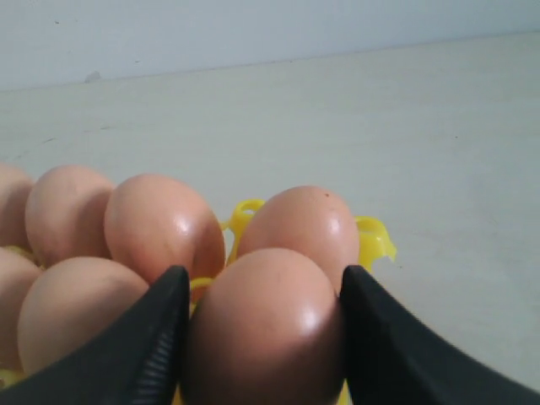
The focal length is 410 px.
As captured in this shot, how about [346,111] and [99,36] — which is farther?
[99,36]

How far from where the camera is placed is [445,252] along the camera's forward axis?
19.5 centimetres

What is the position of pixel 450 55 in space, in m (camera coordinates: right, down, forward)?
(0.155, -0.111, 0.359)

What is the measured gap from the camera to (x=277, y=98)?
35.3 centimetres

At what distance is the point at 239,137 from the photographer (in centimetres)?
31.2

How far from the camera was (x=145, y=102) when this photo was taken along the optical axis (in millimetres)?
391

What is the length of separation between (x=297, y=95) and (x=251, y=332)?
0.28 meters

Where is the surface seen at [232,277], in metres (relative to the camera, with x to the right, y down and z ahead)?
(-0.008, 0.021, 0.097)

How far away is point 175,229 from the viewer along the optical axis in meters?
0.15

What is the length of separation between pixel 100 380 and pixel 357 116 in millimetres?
271

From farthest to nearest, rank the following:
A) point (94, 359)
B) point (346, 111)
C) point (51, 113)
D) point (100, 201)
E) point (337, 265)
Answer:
1. point (51, 113)
2. point (346, 111)
3. point (100, 201)
4. point (337, 265)
5. point (94, 359)

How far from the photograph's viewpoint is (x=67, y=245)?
0.530 ft

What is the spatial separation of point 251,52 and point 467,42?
0.20m

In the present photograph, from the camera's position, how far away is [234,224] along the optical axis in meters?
0.17

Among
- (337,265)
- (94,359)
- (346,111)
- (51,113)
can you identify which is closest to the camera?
(94,359)

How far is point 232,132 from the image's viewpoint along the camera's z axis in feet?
1.05

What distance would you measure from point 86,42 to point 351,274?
0.42 metres

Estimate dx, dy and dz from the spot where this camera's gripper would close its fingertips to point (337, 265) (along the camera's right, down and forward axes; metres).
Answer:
(0.022, -0.007, 0.009)

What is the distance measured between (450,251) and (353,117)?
0.14 metres

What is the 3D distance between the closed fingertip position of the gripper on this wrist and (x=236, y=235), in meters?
0.05

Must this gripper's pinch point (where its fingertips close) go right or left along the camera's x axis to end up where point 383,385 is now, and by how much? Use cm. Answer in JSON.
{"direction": "right", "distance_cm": 2.4}

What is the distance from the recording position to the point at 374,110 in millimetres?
309

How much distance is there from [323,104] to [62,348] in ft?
0.87

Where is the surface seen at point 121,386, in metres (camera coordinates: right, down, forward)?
(-0.023, 0.031, 0.065)

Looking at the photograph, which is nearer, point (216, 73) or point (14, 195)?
point (14, 195)

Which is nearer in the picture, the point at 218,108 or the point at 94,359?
the point at 94,359

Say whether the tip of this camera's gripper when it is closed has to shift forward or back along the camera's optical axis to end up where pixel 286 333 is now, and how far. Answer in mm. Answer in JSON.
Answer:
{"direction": "back", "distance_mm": 34}
